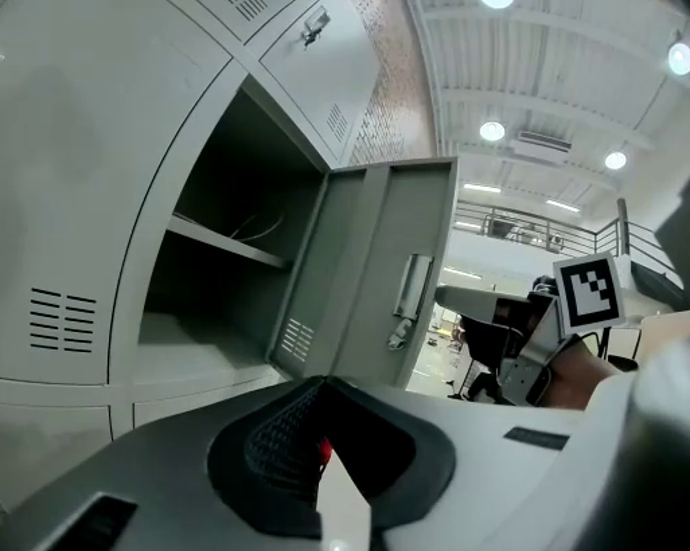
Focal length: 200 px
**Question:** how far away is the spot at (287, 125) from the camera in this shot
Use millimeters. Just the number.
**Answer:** 278

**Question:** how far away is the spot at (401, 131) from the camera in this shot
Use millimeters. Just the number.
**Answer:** 1998

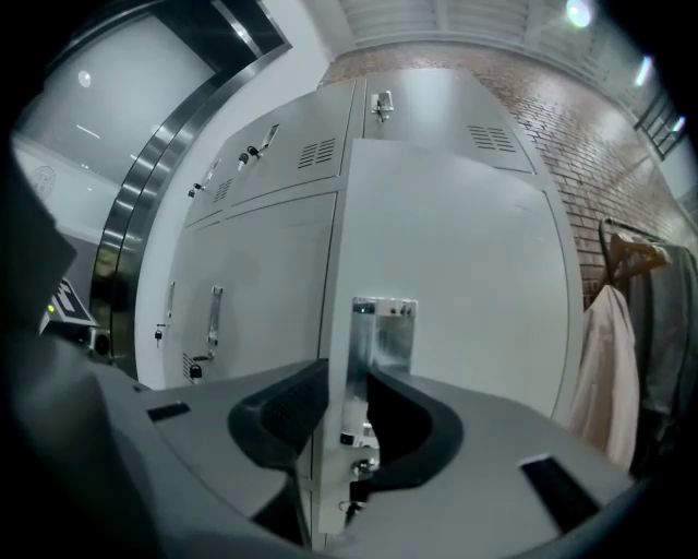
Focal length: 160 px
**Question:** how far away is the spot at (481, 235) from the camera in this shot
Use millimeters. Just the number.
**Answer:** 141

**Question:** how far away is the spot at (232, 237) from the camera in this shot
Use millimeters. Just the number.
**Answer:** 271

